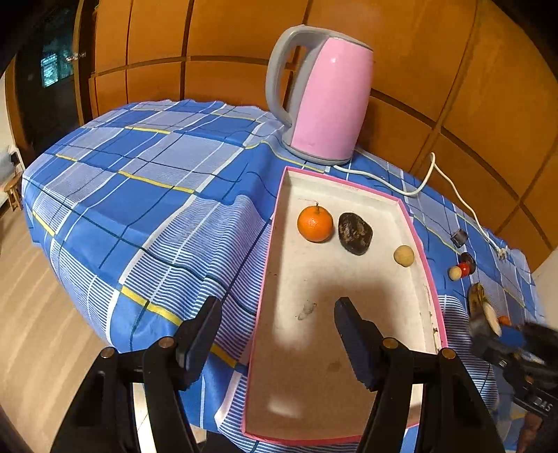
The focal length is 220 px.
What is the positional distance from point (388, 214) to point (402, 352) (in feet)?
0.932

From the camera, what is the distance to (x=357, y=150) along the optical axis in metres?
0.438

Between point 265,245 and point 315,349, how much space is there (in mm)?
117

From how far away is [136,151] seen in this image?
32.3 centimetres

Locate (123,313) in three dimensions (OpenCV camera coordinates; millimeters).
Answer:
(-140, 65, 151)

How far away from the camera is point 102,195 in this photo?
0.234 metres

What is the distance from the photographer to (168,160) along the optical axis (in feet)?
1.022

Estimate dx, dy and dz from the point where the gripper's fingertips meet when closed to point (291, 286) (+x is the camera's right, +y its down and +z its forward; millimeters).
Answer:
(13, 6, 68)

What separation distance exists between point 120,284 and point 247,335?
0.430 ft

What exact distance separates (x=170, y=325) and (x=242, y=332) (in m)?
0.060

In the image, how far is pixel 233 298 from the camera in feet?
0.554

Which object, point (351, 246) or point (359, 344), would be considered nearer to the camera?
point (359, 344)

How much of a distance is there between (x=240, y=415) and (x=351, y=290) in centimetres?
15.8

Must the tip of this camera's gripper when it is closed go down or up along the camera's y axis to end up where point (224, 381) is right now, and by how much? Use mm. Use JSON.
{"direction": "down", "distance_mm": 66}

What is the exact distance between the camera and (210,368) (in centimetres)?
12.7

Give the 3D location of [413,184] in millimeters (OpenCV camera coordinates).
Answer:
(328, -141, 426)

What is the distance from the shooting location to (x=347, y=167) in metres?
0.382

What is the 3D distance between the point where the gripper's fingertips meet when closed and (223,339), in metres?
0.056

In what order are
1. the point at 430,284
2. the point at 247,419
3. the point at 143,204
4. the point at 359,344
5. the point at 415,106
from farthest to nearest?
the point at 415,106 → the point at 143,204 → the point at 430,284 → the point at 247,419 → the point at 359,344

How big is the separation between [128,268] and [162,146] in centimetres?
27.8

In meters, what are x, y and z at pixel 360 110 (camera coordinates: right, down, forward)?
(0.143, -0.228, 0.298)

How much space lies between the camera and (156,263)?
0.612 ft

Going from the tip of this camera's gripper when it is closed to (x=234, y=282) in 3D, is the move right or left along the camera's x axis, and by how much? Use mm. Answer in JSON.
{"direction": "left", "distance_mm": 36}

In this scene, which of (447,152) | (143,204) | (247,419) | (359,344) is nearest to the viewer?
(359,344)

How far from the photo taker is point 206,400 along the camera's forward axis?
0.405ft

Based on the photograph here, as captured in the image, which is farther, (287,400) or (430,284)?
(430,284)

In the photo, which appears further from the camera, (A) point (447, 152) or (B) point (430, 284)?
(A) point (447, 152)
